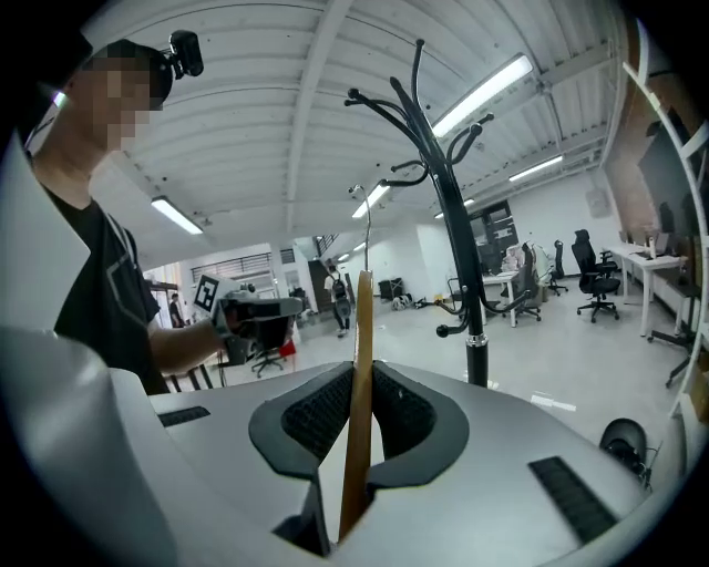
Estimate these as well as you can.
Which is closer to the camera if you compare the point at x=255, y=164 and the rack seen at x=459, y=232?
the rack seen at x=459, y=232
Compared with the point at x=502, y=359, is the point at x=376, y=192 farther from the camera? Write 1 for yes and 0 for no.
1
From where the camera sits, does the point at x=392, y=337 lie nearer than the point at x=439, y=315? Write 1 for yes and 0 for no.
1
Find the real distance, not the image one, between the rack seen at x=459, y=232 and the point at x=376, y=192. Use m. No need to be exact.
2.5m
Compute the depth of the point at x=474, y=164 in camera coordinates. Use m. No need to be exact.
2.5m
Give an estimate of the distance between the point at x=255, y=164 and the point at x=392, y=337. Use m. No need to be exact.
3.4m
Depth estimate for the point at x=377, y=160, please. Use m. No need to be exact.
2.2m
